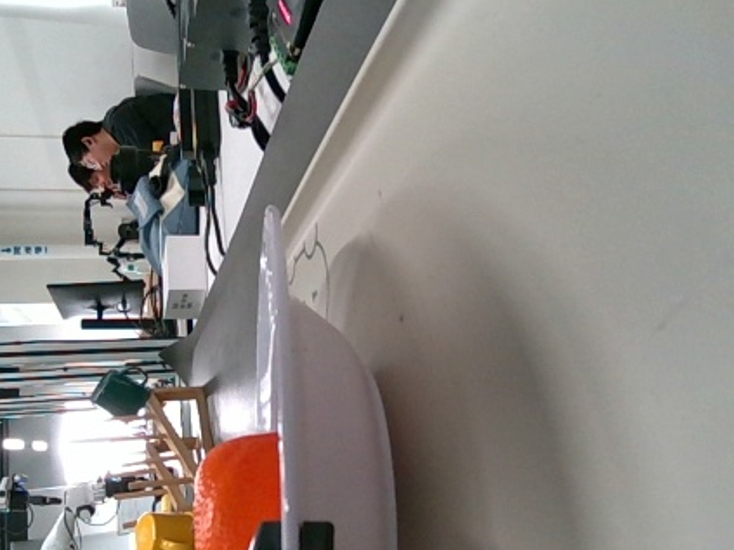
Looking at the spot at (x=403, y=70) and the spot at (x=509, y=271), what sits nearer the lens is the spot at (x=509, y=271).
The range from the camera to the spot at (x=599, y=250) is 13.3 cm.
The camera sees the spot at (x=290, y=462) at a depth of 15.5 cm.
